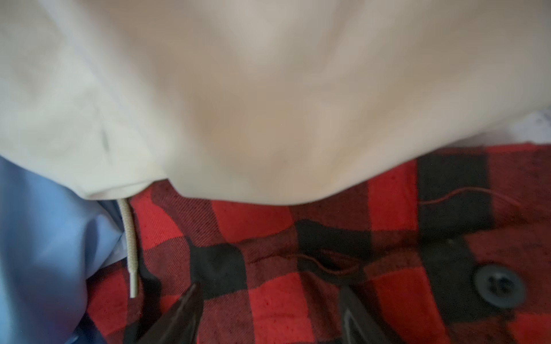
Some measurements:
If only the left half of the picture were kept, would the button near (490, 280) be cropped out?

Yes.

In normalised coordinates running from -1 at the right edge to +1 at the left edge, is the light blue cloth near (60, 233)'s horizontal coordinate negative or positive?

Positive.

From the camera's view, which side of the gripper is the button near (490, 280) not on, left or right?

Left.

